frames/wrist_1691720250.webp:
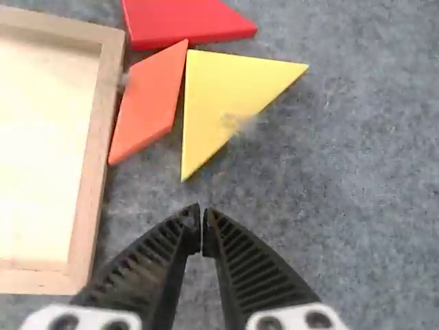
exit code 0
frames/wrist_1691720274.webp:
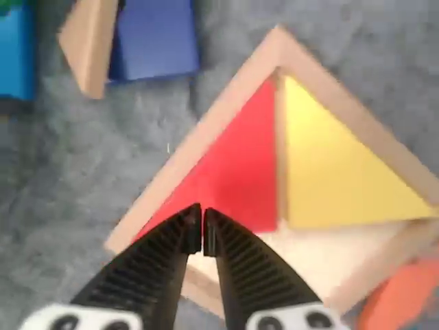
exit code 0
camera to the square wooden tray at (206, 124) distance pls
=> Looks like 12.8 cm.
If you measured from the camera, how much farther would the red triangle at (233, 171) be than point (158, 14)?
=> Roughly 2.2 cm.
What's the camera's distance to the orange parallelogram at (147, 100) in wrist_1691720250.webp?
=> About 14.6 cm from the camera.
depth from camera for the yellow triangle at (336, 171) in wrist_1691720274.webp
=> Maybe 13.4 cm.
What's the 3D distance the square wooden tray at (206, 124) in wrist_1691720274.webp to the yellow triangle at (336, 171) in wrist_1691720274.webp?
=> roughly 6.0 cm
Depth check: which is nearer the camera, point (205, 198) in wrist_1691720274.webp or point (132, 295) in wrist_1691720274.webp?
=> Point (132, 295) in wrist_1691720274.webp is nearer.
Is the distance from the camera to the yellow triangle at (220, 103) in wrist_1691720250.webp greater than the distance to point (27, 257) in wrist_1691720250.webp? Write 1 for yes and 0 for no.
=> 1
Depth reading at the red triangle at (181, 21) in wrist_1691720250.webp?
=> I'd say 16.2 cm.
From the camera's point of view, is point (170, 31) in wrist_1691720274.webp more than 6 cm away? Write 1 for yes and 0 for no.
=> 1
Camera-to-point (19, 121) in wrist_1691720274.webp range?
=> Point (19, 121) in wrist_1691720274.webp sits about 13.1 cm away.
